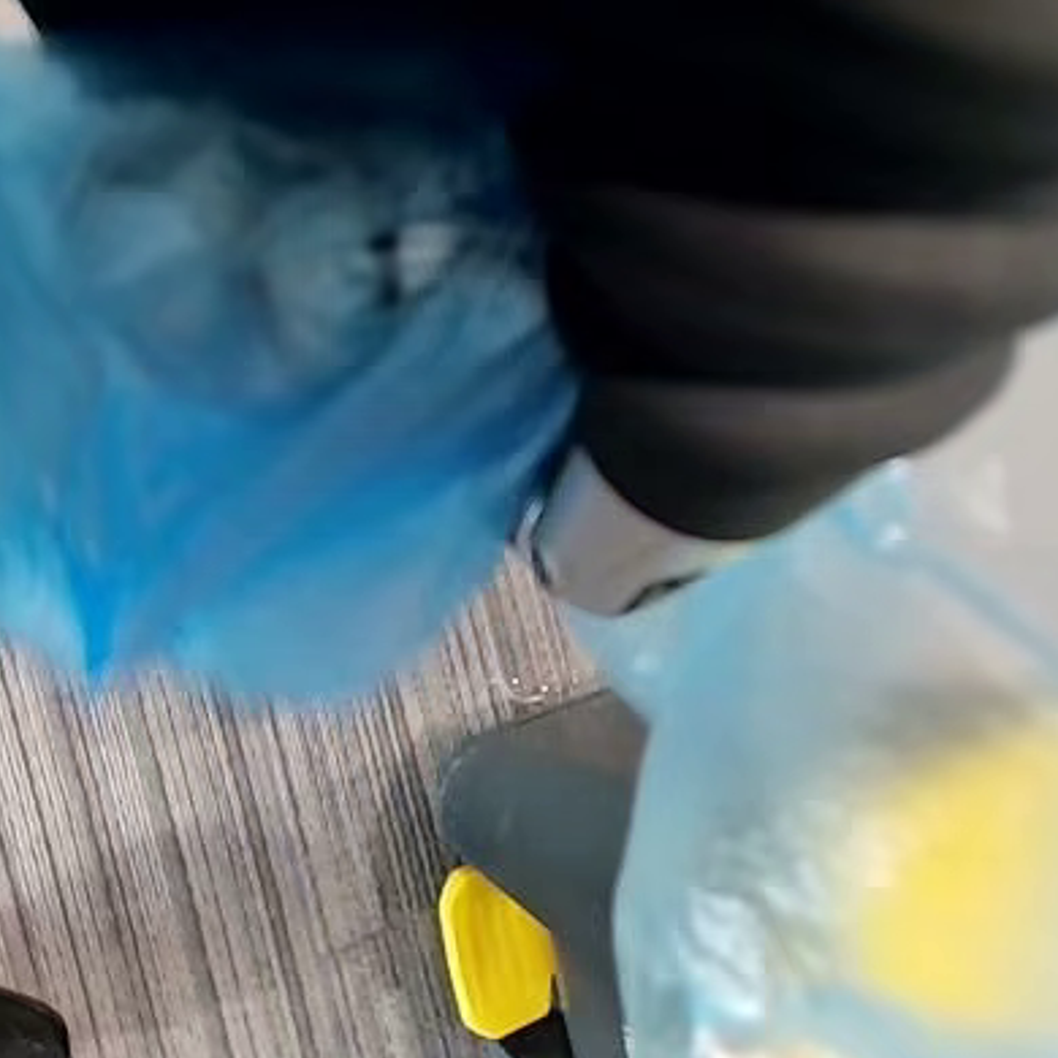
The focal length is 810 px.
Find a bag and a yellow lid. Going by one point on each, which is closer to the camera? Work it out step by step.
Bag: pixel (210, 394), depth ≈ 8.4 cm
Yellow lid: pixel (500, 950), depth ≈ 62.0 cm
Compare the depths: 8.4 < 62.0
Answer: bag
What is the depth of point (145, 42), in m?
0.073
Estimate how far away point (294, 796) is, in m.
0.617
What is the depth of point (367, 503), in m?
0.093
